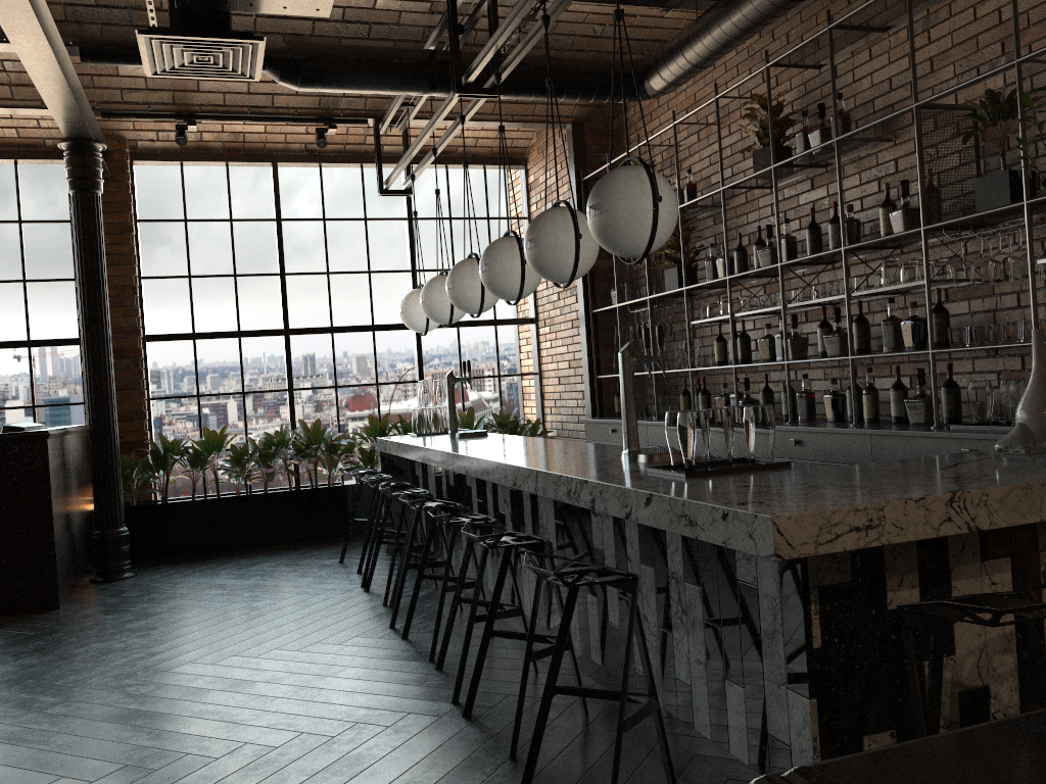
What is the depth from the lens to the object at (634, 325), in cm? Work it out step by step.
Edge pixels: (634, 310), (635, 337)
Real size parallel to the image plane ~ 21.5 cm
Size in the image = sqrt((635 - 634)**2 + (337 - 310)**2) = 27 px
Focal length ~ 910 px
Depth = focal length * real size / size in the image = 910 * 21.5 / 27 = 724.6 cm
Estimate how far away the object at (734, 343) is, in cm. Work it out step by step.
Edge pixels: (733, 322), (733, 365)
Real size parallel to the image plane ~ 29.1 cm
Size in the image = 365 - 322 = 43 px
Depth = focal length * real size / size in the image = 910 * 29.1 / 43 = 615.8 cm
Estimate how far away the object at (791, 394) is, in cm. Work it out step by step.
Edge pixels: (786, 371), (790, 424)
Real size parallel to the image plane ~ 32.9 cm
Size in the image = sqrt((790 - 786)**2 + (424 - 371)**2) = 53 px
Depth = focal length * real size / size in the image = 910 * 32.9 / 53 = 564.9 cm
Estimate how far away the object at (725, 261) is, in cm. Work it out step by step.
Edge pixels: (721, 245), (722, 278)
Real size parallel to the image plane ~ 22.3 cm
Size in the image = sqrt((722 - 721)**2 + (278 - 245)**2) = 33 px
Depth = focal length * real size / size in the image = 910 * 22.3 / 33 = 614.9 cm
